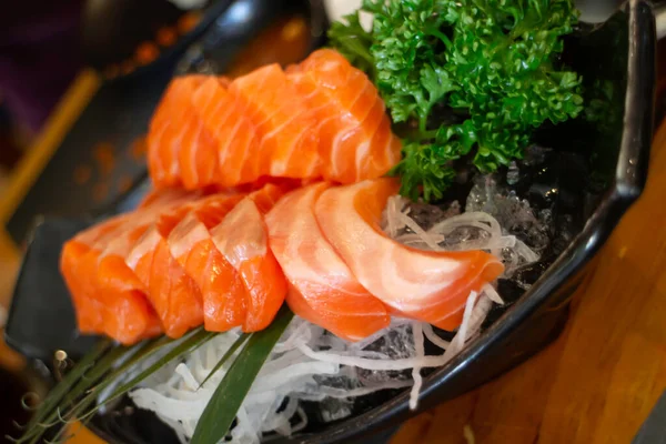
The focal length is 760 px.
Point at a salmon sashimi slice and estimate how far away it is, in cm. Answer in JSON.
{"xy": [397, 261], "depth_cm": 25.8}
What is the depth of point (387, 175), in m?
0.30
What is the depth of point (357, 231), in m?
0.27
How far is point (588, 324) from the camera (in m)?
0.27
